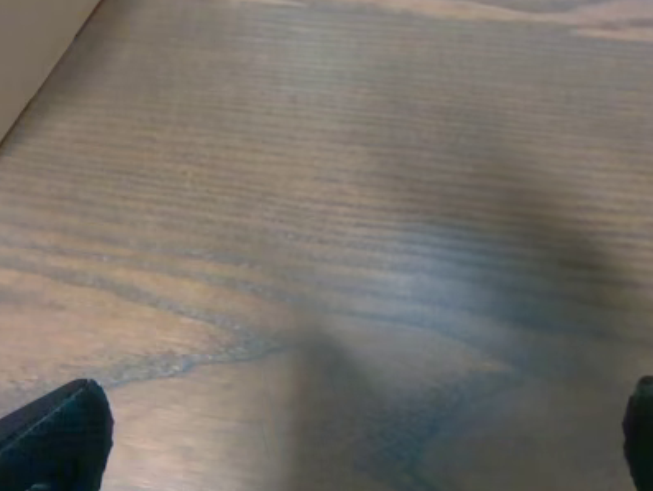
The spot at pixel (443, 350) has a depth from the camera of 19.0 cm.
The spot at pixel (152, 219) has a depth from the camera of 22.1 cm.
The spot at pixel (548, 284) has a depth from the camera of 19.9 cm.
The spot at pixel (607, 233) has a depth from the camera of 20.7 cm.
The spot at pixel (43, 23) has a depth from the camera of 24.8 cm.
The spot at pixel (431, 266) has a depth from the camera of 20.5 cm.
